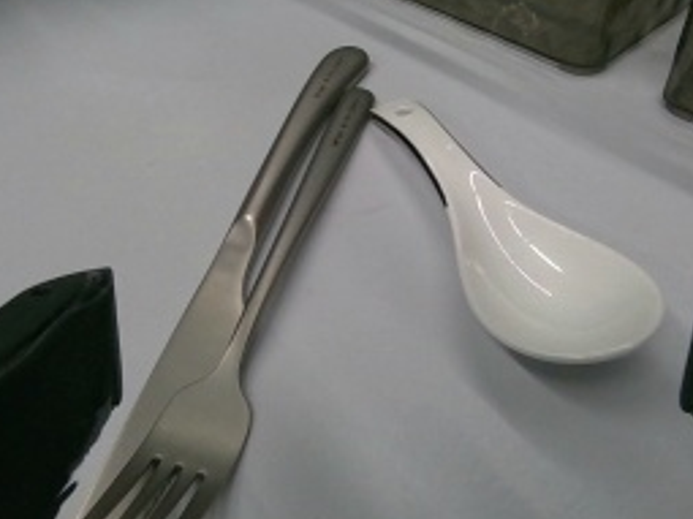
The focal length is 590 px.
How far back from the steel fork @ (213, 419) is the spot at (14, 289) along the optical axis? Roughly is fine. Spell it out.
Four centimetres.
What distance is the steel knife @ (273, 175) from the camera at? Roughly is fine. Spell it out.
Twenty-one centimetres.
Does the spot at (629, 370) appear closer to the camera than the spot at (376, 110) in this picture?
Yes.
